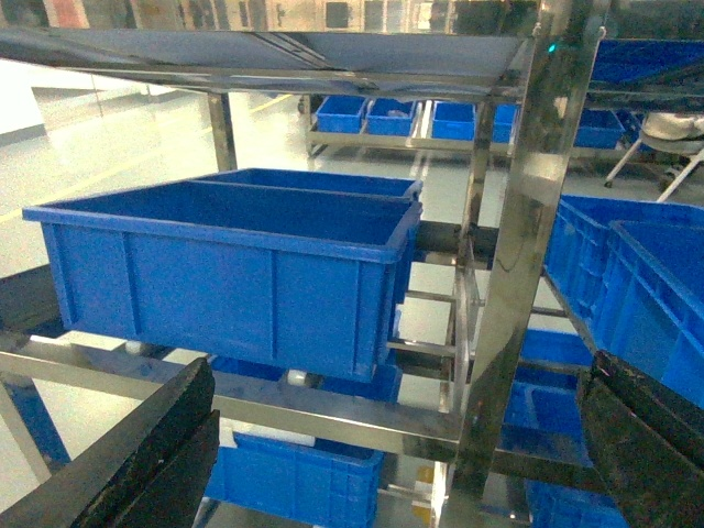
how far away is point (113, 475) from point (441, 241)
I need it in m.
approximately 1.128 meters
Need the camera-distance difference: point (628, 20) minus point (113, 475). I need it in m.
approximately 0.196 meters
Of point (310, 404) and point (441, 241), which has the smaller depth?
point (310, 404)
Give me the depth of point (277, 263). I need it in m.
approximately 0.501 meters
